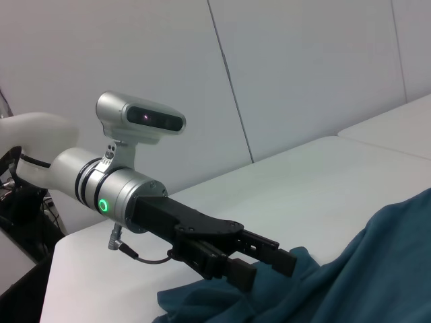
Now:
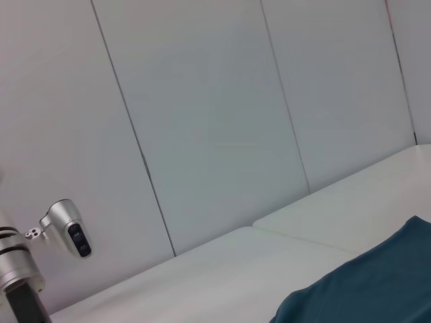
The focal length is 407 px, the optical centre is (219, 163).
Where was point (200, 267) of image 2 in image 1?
[280, 175]
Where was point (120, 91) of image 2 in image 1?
out of view
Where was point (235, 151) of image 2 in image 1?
[323, 54]
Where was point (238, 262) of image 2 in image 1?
[321, 172]
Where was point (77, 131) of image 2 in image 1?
[156, 29]
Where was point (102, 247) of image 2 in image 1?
[182, 151]
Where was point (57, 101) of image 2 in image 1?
out of view
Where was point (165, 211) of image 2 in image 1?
[244, 118]
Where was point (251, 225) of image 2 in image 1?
[335, 134]
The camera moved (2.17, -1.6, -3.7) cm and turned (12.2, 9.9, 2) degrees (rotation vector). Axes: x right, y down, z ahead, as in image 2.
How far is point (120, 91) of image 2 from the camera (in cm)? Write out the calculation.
Match in image 1: out of view, so can't triangulate
Depth ≈ 83.5 cm
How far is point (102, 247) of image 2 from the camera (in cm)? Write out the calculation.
Match in image 1: (182, 151)
Lens distortion: small
Corrected for the turn = (182, 151) rotated by (-12.2, -9.9, -2) degrees = (109, 242)
Disparity in x = 109 - 102 = 7 px, too small to triangulate
Depth ≈ 82.0 cm
